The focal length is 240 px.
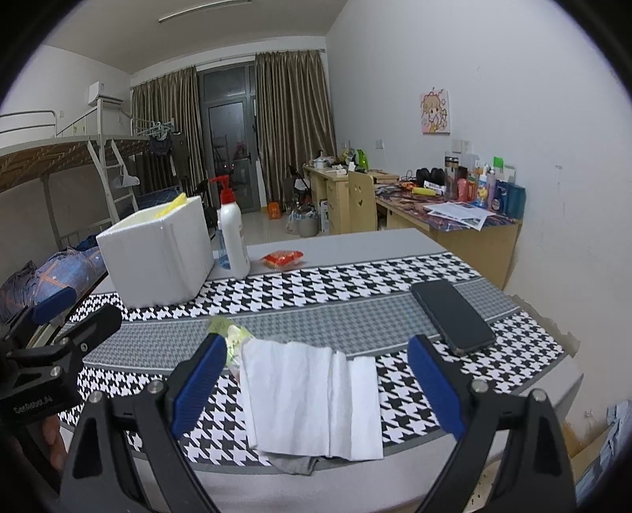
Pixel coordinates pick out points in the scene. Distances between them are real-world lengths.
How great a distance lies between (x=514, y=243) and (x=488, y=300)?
0.810m

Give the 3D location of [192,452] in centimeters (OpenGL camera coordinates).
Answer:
(-12.0, -17.9, -16.2)

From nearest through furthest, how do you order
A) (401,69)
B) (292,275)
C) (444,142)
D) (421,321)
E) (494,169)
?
(421,321) → (292,275) → (494,169) → (444,142) → (401,69)

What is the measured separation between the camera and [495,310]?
0.315 meters

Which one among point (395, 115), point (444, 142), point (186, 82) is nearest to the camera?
point (444, 142)

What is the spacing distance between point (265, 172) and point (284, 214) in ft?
2.525

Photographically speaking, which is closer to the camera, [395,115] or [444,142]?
[444,142]

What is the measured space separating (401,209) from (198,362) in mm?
902

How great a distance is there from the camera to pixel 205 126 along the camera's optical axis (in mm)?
3123

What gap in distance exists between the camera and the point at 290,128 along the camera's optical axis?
333.5 centimetres

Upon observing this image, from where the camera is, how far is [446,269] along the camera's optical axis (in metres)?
0.446

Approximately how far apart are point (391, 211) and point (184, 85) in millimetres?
3924

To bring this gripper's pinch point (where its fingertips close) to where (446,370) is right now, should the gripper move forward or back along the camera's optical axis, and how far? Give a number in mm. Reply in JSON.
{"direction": "back", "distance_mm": 52}

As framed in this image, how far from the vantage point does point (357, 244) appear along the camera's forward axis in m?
0.581

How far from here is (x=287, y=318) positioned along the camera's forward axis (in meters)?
0.352

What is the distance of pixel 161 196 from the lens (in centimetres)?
296.3

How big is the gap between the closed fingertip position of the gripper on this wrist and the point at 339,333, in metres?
0.195

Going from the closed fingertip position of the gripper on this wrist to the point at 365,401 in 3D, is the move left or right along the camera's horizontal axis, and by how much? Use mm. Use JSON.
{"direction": "right", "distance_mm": 46}

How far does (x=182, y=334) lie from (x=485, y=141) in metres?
1.415

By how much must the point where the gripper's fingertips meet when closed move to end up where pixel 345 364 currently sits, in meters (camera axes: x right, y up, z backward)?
(0.029, -0.062, -0.107)

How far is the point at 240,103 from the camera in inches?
123.16

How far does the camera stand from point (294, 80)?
2944 mm

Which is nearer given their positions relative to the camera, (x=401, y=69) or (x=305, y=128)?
(x=401, y=69)

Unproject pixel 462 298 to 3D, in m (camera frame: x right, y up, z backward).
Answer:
(0.233, -0.047, -0.335)

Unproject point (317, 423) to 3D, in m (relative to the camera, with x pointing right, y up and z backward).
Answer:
(0.001, -0.133, -0.178)

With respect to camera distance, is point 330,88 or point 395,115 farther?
point 330,88

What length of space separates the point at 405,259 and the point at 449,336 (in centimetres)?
24.9
